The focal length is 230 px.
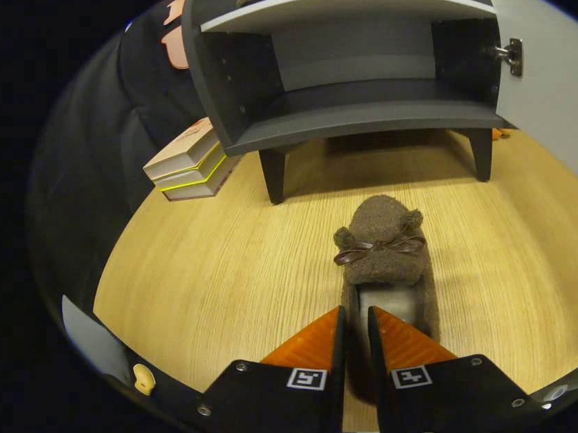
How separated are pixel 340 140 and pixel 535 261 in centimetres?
38.7

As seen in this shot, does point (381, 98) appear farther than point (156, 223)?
No

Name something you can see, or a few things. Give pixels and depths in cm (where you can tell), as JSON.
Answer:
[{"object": "metal hinge", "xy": [511, 54]}, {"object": "dark shoe cabinet", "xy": [352, 116], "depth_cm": 21.9}, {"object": "wooden floor", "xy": [214, 258], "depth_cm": 28.9}, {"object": "brown fuzzy shoe", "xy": [383, 250]}]

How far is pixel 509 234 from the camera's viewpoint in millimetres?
157

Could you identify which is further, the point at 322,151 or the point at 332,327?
the point at 322,151

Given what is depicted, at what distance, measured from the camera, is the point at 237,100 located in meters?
0.257

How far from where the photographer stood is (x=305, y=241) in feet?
0.836

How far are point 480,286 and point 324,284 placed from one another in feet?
0.494

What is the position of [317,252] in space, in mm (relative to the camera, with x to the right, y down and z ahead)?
(29, 44, 238)

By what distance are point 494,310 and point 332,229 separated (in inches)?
7.77

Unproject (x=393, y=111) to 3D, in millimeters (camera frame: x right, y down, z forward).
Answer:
(107, -137, 206)

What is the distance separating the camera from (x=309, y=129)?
0.730ft

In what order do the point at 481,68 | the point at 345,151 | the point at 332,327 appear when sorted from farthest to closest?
the point at 345,151 → the point at 481,68 → the point at 332,327

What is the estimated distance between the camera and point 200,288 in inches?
10.27

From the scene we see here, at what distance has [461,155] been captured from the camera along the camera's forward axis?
0.268m

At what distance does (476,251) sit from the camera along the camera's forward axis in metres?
0.165

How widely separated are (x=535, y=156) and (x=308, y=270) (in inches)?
17.42

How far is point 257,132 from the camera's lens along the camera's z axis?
0.861 feet
